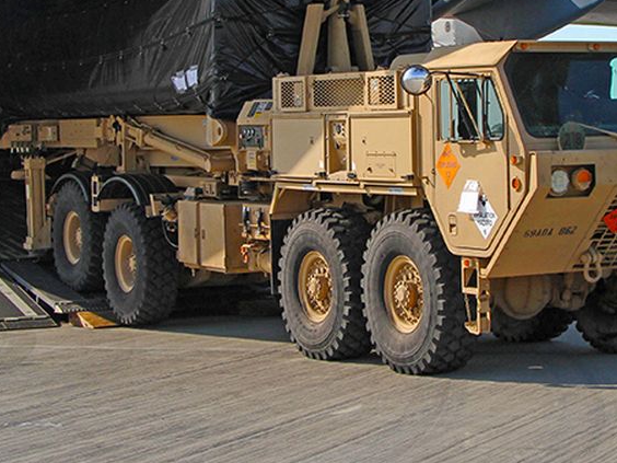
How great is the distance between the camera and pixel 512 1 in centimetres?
1959

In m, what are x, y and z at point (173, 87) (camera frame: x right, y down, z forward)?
(-1.15, -1.23, 11.60)

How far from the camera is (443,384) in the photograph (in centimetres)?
858

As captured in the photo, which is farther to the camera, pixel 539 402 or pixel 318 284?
pixel 318 284

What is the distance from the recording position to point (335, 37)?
11577 mm

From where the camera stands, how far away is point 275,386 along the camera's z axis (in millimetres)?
8772

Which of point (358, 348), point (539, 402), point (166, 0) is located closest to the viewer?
point (539, 402)

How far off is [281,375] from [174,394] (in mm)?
850

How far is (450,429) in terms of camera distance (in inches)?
284

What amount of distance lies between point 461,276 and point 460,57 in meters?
1.42

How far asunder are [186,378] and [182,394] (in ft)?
2.14

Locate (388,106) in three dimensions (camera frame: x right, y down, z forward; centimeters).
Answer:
(55, -84, 916)

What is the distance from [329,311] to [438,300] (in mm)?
1287

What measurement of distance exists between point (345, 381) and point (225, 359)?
150 cm

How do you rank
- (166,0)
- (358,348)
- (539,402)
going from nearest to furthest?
(539,402) → (358,348) → (166,0)

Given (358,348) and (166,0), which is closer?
(358,348)

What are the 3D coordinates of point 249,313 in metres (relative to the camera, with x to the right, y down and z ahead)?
(-0.55, 0.77, 13.03)

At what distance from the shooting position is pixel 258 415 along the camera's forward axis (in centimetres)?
783

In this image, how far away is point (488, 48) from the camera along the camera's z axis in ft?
28.1

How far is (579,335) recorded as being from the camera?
10.8 m

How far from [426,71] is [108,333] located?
15.8 feet

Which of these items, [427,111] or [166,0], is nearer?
[427,111]

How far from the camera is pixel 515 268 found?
27.4 ft
